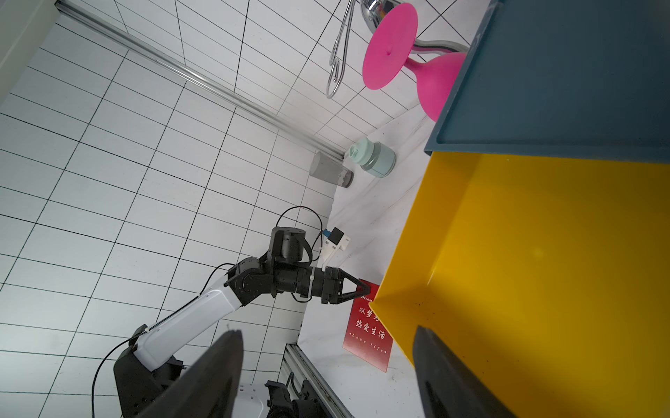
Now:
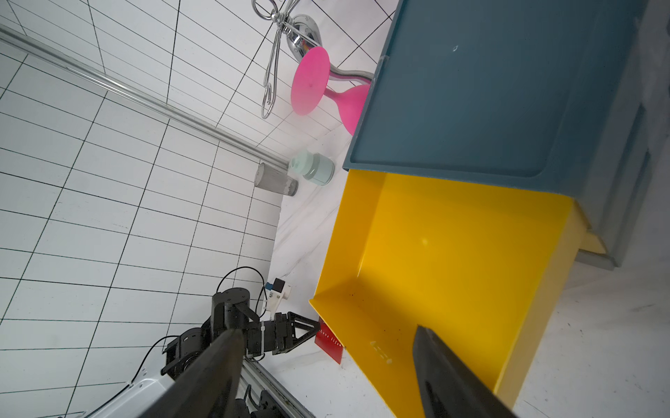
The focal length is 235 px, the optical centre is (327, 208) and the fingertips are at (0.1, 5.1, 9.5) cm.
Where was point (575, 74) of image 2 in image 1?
out of view
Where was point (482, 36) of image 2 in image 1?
out of view
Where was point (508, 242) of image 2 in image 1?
out of view
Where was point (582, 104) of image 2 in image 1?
out of view
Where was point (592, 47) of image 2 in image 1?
out of view
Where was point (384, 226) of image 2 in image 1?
[468, 227]
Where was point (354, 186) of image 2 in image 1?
[436, 173]
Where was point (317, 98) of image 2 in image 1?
[394, 70]
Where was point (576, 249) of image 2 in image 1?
out of view
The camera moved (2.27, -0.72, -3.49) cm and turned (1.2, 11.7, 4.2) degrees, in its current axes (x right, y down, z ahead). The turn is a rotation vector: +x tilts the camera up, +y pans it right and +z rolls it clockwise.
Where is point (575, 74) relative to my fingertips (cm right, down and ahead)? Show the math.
In image 1: out of view, so can't triangulate
Estimated depth: about 12.0 cm
Right of the camera: about 12.8 cm
Down from the camera: about -6.4 cm
Offset = (right, down, depth) - fingertips = (12.8, -6.4, 12.0) - (0.1, 5.1, 9.5) = (12.7, -11.5, 2.5) cm
Between the fingers? no
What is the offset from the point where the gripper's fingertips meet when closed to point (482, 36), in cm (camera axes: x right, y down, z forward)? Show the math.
In image 1: out of view, so can't triangulate
Estimated depth: about 16.9 cm
Right of the camera: about 11.2 cm
Down from the camera: about -11.6 cm
Offset = (right, down, depth) - fingertips = (11.2, -11.6, 16.9) - (0.1, 5.1, 9.5) = (11.1, -16.7, 7.4) cm
Between the fingers? no
